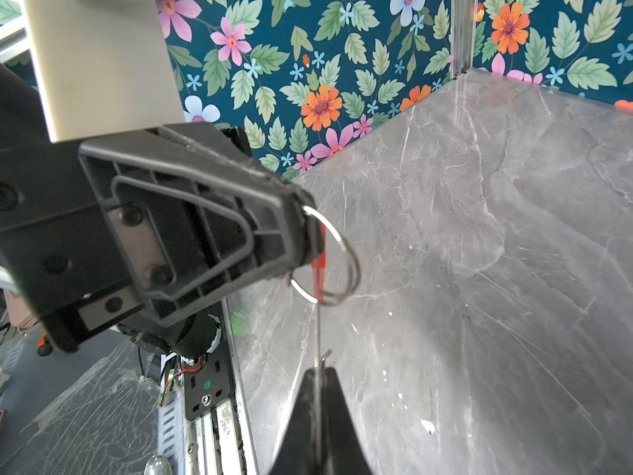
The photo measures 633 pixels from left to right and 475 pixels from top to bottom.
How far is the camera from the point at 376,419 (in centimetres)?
30.0

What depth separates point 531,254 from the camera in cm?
34.1

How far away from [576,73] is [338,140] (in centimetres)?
47.2

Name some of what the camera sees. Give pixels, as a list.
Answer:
- large thin grey metal keyring (319, 268)

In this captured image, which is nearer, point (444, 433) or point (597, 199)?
point (444, 433)

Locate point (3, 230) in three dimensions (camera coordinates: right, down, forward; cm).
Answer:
(-9.9, -0.2, 8.5)

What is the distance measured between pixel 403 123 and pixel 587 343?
47.7cm

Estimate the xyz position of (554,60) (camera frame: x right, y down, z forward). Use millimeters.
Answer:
(455, -318, 495)

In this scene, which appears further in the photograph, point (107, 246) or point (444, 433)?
point (444, 433)

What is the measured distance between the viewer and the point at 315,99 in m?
0.607

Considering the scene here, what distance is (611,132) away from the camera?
402 mm

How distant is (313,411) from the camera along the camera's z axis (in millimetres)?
73

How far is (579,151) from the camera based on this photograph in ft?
1.321

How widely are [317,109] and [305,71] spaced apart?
8.3 centimetres

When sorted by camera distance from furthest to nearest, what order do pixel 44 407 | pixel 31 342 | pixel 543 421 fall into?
pixel 31 342 > pixel 44 407 > pixel 543 421

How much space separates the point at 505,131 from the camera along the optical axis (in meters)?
0.478

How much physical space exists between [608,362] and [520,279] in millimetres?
101

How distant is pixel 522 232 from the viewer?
36.2 centimetres
